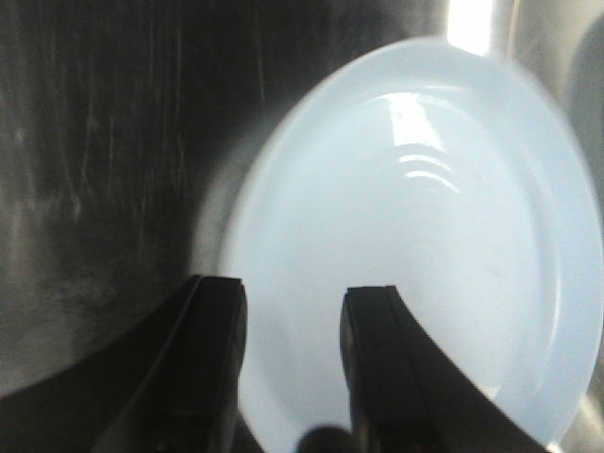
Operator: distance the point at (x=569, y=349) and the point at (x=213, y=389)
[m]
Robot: 0.220
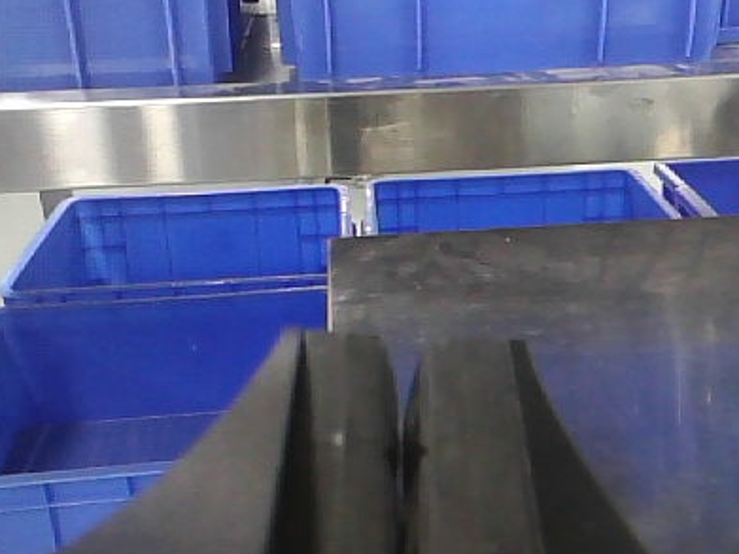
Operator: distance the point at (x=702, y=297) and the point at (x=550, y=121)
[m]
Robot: 0.152
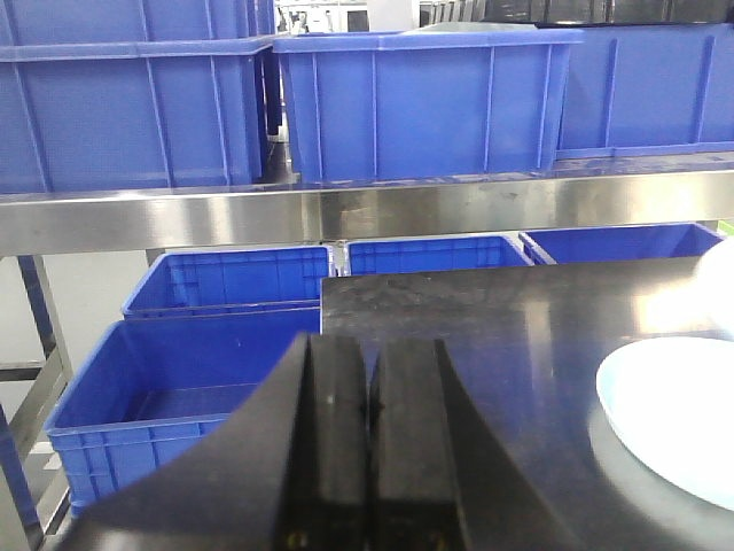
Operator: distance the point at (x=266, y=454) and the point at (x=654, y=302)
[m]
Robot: 0.583
